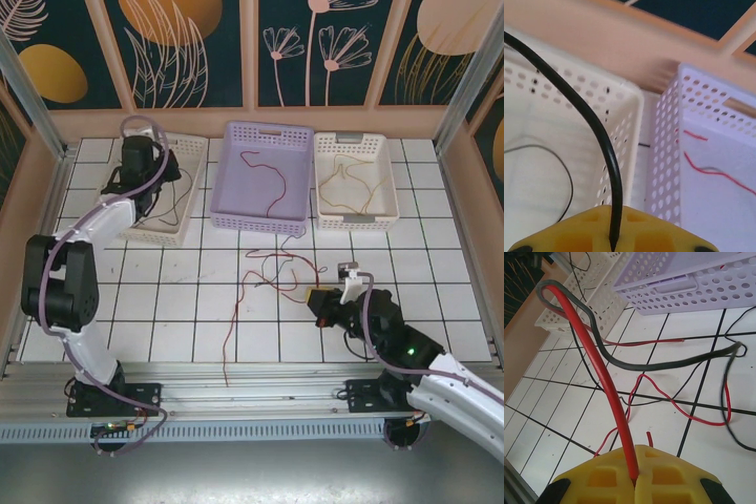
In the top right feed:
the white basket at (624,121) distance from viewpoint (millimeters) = 281
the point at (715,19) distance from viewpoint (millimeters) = 315
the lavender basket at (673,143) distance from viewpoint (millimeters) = 285
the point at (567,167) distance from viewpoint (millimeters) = 275
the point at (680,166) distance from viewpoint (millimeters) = 252
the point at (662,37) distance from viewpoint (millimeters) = 332
